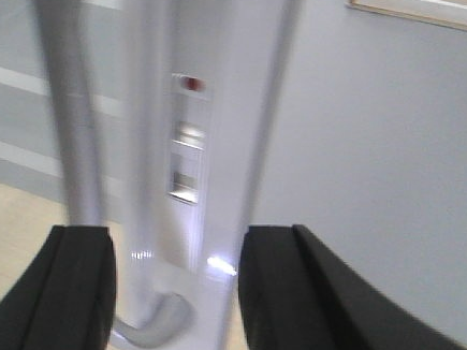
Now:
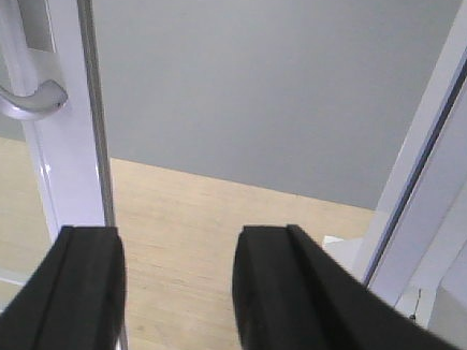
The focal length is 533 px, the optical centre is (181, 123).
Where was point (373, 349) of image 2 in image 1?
on the gripper
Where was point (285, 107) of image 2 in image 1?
[369, 202]
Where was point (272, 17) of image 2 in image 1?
[356, 92]
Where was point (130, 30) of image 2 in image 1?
hidden
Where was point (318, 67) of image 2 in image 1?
[409, 156]
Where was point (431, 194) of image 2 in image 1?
out of view
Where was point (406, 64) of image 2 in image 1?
out of view
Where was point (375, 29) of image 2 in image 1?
out of view
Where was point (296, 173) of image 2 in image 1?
hidden
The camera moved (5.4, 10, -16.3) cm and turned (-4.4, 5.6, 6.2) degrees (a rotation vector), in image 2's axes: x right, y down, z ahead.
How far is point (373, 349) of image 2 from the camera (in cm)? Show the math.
Same point in image 1: it moves with the camera, so can't triangulate
Depth by eye ≈ 7.3 cm
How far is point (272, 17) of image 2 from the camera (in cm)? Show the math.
Same point in image 1: (356, 92)
Lens distortion: small
Corrected for the turn = (356, 92) rotated by (4.4, -5.6, -6.2) degrees = (295, 36)
Disparity in x = 295 − 272 = 23 px
Pixels from centre = 295 − 181 = 114 px
Depth = (focal length × move right − pixels from centre × move ahead) ÷ disparity = (533 × 5.4 − 114 × (-16.3)) ÷ 23 = (2878.2 − (-1858.2)) ÷ 23 = 4736.4 ÷ 23 = 205.9 cm
